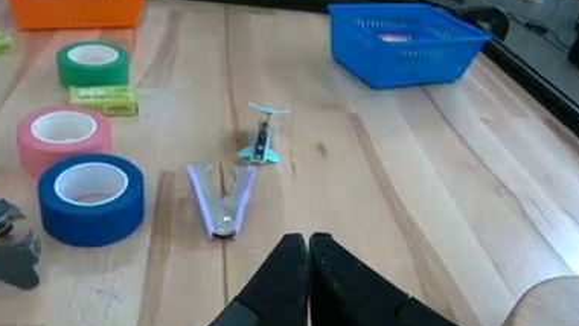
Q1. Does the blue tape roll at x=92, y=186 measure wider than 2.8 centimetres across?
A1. Yes

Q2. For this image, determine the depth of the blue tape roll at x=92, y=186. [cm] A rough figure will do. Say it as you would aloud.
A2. Thirty centimetres

